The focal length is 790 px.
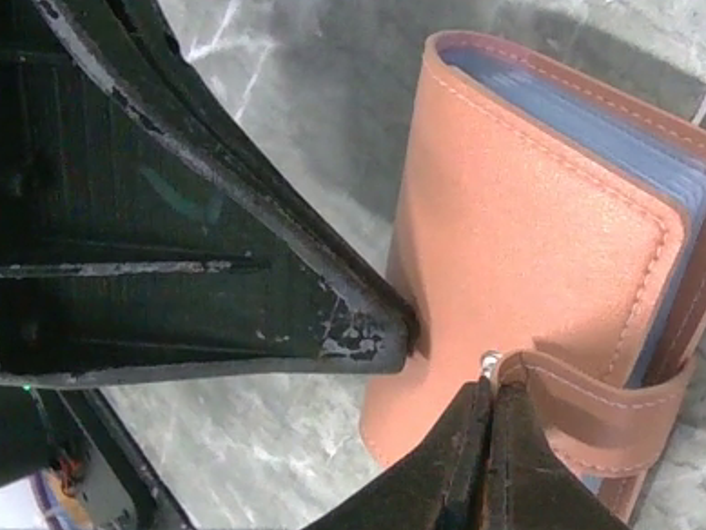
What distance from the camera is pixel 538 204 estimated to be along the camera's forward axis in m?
0.141

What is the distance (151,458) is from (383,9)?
28.1 centimetres

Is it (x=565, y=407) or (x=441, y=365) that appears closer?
(x=565, y=407)

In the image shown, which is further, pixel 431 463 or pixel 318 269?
pixel 318 269

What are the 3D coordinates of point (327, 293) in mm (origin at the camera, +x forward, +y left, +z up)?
(171, 5, -6)

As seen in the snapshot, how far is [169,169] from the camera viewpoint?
0.166 metres

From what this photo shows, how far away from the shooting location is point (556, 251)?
14.0 centimetres

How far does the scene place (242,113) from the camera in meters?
0.262

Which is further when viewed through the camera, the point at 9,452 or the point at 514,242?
the point at 9,452

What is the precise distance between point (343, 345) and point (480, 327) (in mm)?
31

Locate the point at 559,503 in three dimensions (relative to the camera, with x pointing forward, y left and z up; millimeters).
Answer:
(84, -23, -27)

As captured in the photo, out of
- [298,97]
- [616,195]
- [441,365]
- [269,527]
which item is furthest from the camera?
[269,527]

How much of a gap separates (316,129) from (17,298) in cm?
9.6

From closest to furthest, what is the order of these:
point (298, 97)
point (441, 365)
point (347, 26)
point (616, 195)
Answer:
point (616, 195), point (441, 365), point (347, 26), point (298, 97)

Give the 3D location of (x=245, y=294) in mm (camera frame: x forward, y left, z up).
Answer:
(173, 21, -6)

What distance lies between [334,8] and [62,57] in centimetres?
7.9

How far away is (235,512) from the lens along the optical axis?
0.350 meters

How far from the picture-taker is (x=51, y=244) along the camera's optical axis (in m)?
0.171

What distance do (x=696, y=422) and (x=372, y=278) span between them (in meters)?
0.076

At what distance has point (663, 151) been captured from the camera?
5.30 inches

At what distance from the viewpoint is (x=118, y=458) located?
0.425 meters

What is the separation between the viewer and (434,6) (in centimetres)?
18.5

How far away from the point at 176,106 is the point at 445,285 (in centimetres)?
6.3
